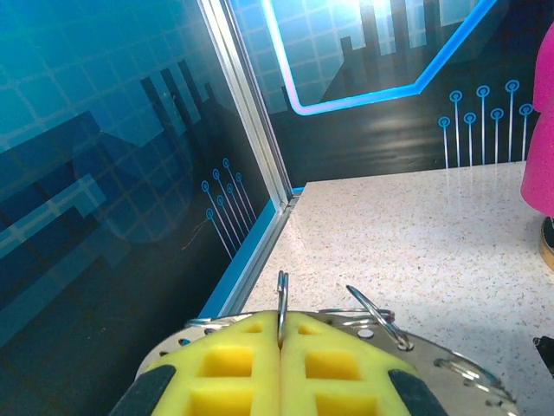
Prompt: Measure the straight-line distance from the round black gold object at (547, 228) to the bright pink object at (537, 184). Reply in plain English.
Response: A straight line from the round black gold object at (547, 228) to the bright pink object at (537, 184) would be 7.6 in long.

